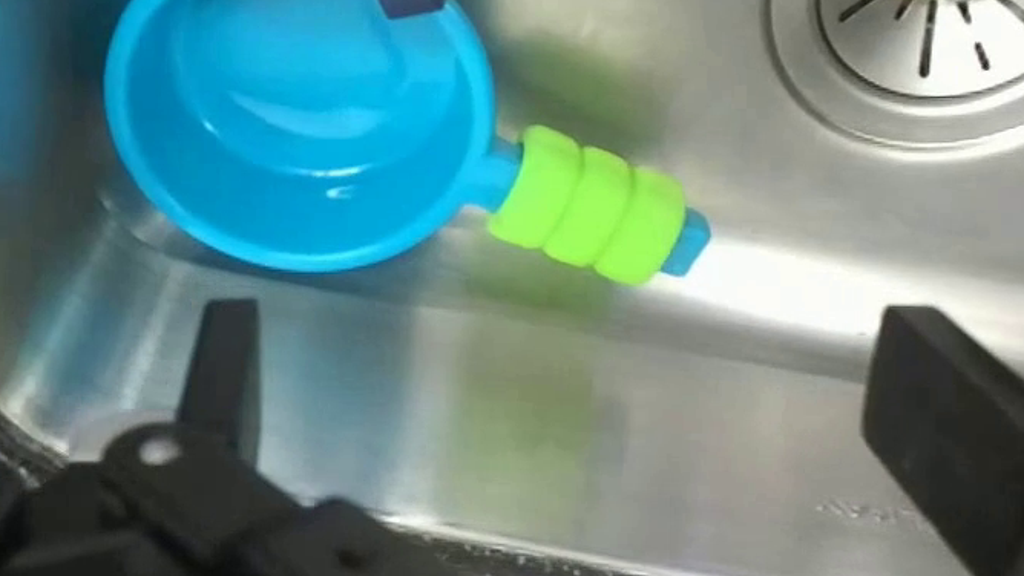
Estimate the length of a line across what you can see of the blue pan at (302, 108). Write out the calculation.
Real size ≈ 17.8 cm
Edge pixels: (108, 81), (681, 191)
Size in pixels = √((681 - 108)² + (191 - 81)²) = 583 px
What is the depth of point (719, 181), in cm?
39.5
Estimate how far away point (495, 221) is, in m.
0.353
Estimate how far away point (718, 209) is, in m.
0.402
